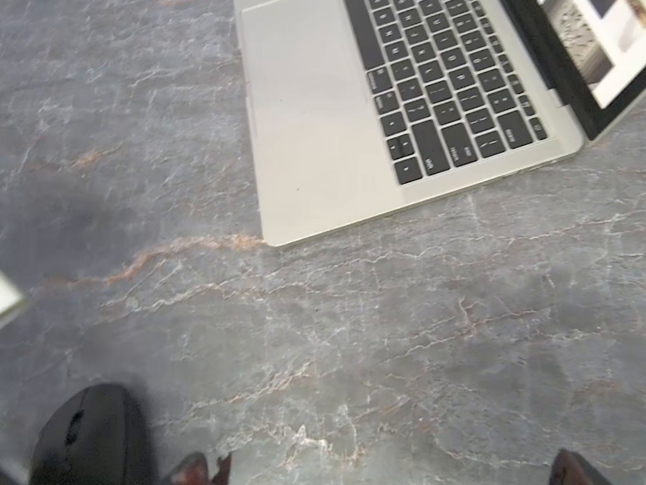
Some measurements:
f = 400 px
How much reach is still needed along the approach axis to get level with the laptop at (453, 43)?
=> Approximately 27.0 cm.
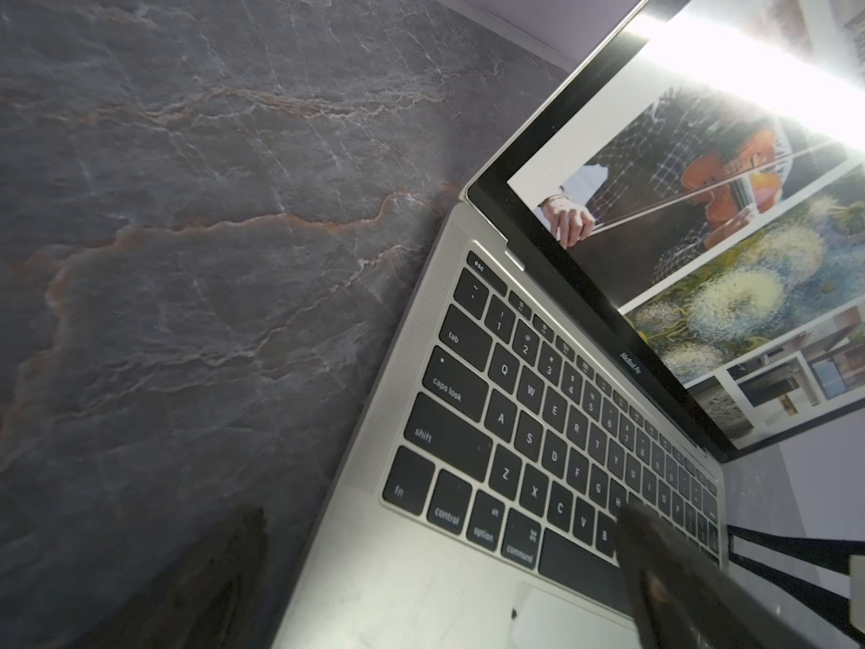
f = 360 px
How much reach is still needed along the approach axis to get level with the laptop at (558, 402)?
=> Approximately 8.3 cm.
